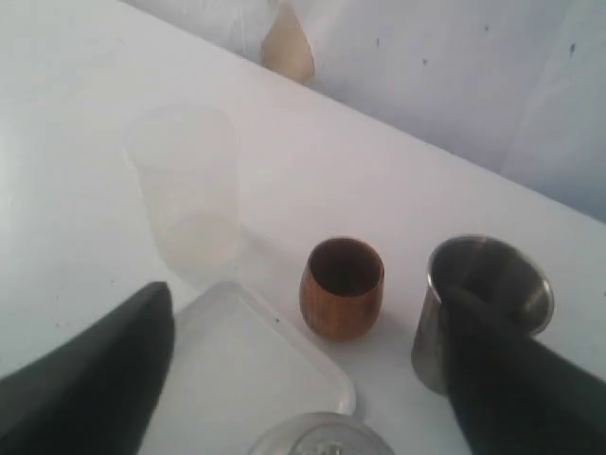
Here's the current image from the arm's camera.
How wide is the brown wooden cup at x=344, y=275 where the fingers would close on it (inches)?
2.7 in or so.
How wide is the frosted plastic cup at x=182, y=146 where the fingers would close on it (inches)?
3.4 in or so.
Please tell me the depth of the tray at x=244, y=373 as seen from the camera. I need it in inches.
Its depth is about 16.3 in.
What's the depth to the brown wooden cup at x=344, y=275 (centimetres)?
The brown wooden cup at x=344, y=275 sits about 44.7 cm away.
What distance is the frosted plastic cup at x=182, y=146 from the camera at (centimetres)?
About 46.1 cm from the camera.
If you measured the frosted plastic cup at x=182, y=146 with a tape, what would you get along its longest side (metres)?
That's around 0.162 m.
